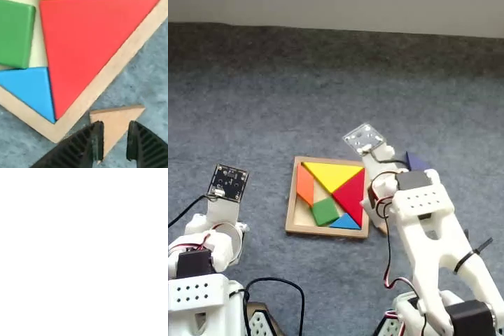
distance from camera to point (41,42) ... 147 mm
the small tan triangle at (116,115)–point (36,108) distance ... 47 mm
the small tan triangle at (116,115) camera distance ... 148 mm
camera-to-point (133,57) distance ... 147 mm
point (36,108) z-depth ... 149 mm
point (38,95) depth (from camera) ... 147 mm
